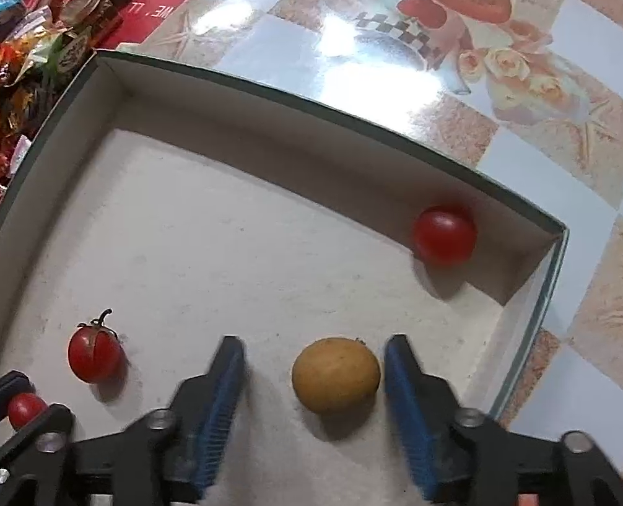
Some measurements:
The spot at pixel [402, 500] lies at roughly 11.3 cm from the camera.
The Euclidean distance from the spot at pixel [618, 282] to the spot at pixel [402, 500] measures 12.1 cm.
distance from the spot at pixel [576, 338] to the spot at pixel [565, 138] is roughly 8.5 cm
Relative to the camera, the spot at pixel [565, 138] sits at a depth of 13.5 cm.
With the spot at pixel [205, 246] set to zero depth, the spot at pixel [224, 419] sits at -5.2 cm.
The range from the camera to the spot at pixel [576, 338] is 11.8 cm.
